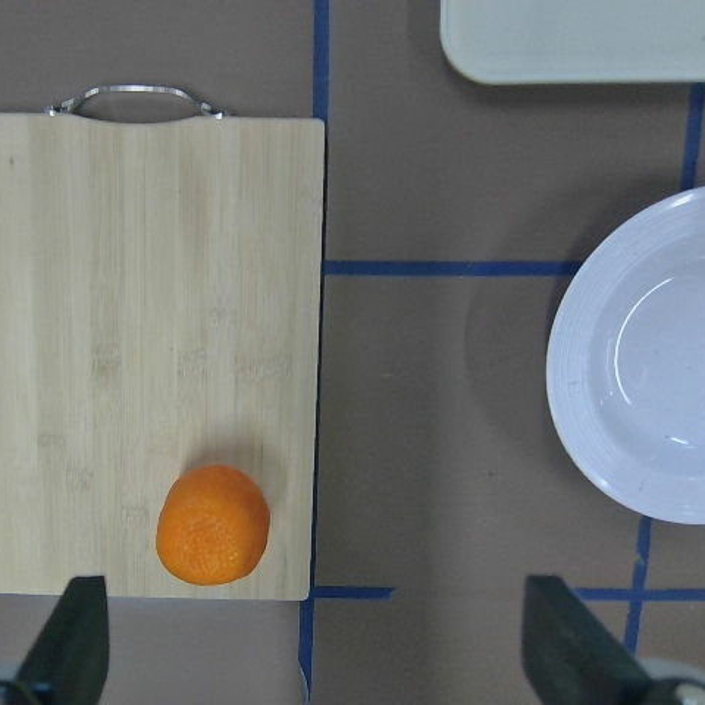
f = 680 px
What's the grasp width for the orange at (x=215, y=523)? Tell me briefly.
The orange at (x=215, y=523) measures 7 cm across.

